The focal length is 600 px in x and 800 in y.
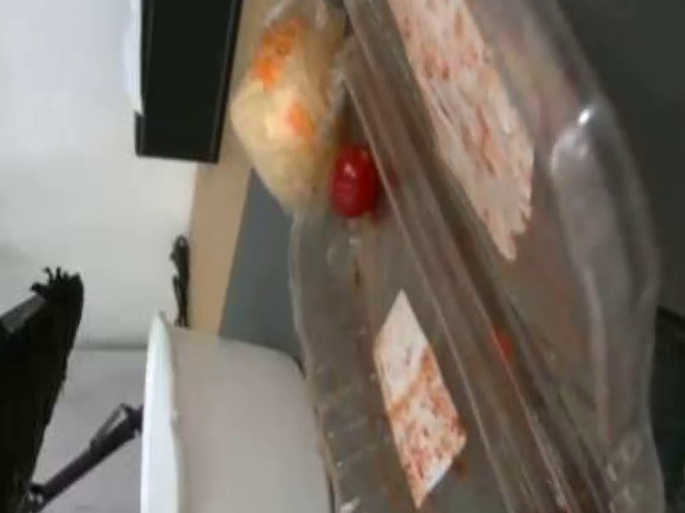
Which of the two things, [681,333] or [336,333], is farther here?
[336,333]

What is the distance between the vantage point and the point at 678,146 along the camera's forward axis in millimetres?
154

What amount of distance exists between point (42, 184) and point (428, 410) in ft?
2.365

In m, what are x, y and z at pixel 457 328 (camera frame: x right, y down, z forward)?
(0.038, 0.018, 0.204)

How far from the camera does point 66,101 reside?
730 mm

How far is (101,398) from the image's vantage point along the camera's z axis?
1.050 meters

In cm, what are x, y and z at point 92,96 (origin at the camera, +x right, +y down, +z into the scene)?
(-31.9, -15.4, 73.9)

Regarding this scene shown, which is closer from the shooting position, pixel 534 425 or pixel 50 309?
pixel 50 309

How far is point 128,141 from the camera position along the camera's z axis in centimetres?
79.1

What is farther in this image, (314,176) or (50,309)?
(314,176)

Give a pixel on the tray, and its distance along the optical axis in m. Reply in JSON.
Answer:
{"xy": [454, 258], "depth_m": 0.211}

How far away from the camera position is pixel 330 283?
0.311 meters

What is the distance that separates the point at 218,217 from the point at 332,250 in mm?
388

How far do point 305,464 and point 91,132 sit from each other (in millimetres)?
572

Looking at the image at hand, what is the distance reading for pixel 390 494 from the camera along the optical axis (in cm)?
23.4

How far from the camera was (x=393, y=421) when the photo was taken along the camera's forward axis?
0.814ft

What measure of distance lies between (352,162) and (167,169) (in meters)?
0.606

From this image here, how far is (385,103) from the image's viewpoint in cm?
25.4
